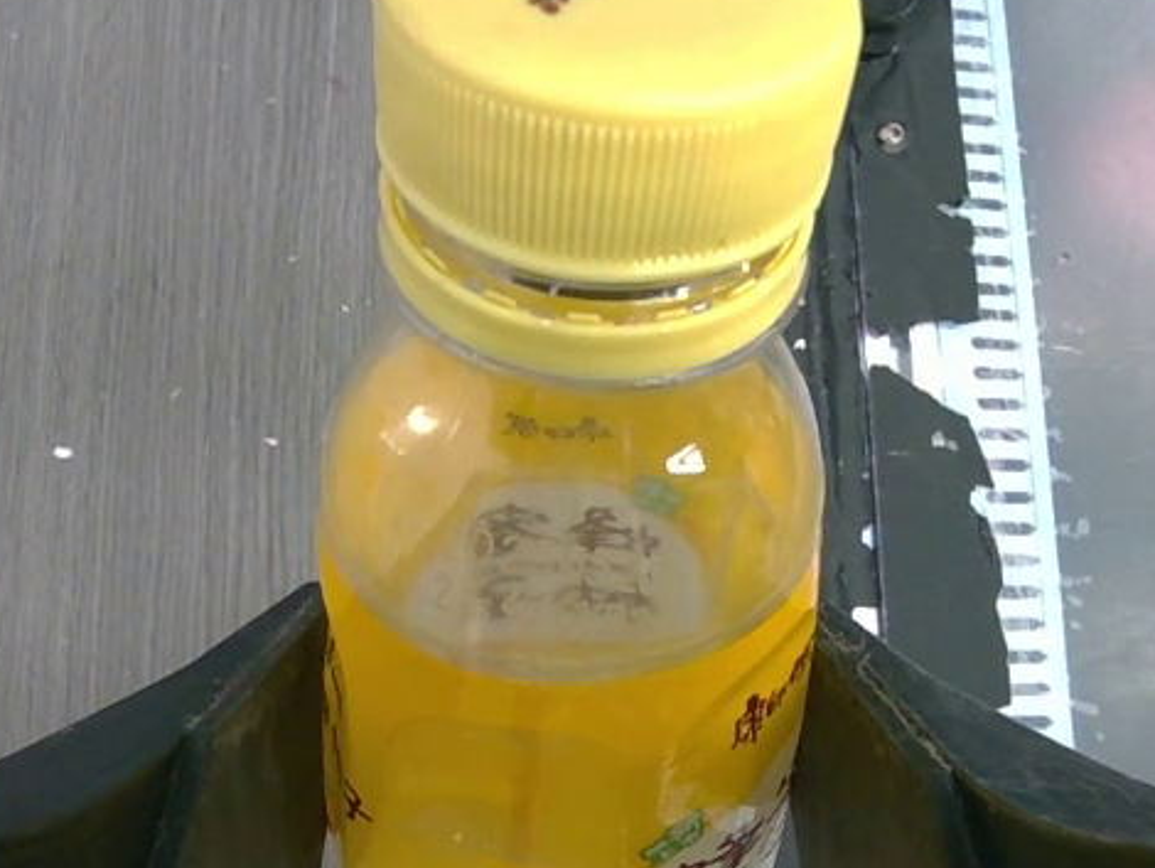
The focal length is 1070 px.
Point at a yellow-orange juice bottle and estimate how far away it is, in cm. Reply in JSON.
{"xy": [571, 468], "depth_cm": 8.0}
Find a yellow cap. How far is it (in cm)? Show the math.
Pixel: (615, 20)
Edge pixels: (379, 131), (836, 131)
Apparent size = 836 - 379 = 457 px
True size: about 2.7 cm
Distance = focal length * true size / apparent size = 1070 * 2.7 / 457 = 6.3 cm
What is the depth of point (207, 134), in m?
0.35
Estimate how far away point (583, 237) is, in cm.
6.0
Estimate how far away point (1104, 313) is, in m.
0.39
